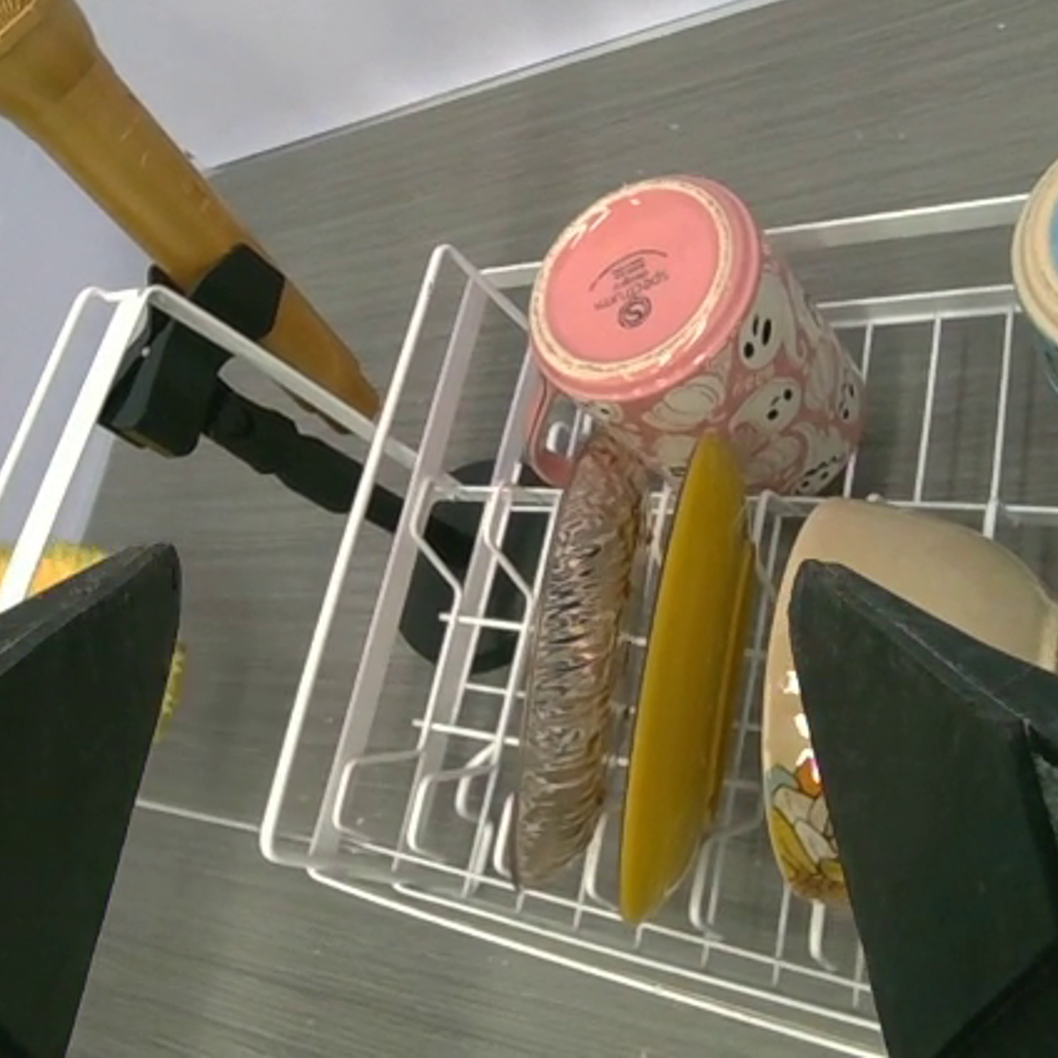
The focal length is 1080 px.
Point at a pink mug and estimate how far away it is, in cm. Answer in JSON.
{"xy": [687, 345], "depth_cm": 33.6}
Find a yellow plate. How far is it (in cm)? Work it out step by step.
Position in the image: (699, 610)
Opposite edges: (657, 908), (725, 446)
Size in pixels = √((725 − 657)² + (908 − 446)²) = 467 px
Actual size ≈ 12.9 cm
Distance from the camera = focal length × actual size / size in pixels = 1080 × 12.9 / 467 = 29.8 cm
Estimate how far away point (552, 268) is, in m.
0.381
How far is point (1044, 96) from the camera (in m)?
0.483
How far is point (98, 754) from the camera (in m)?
0.123
